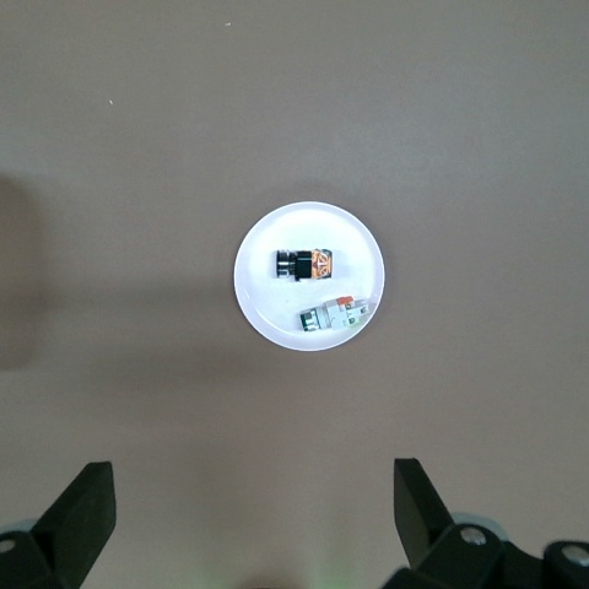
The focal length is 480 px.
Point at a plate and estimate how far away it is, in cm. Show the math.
Location: (273, 301)
Endpoints: (234, 276), (384, 276)
Size in the image = 384 − 234 = 150 px
Actual size ≈ 18.5 cm
Distance from the camera = focal length × actual size ÷ size in the image = 480 × 18.5 ÷ 150 = 59.2 cm
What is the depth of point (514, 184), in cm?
57.5
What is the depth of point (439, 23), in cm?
54.7
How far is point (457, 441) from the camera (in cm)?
63.3
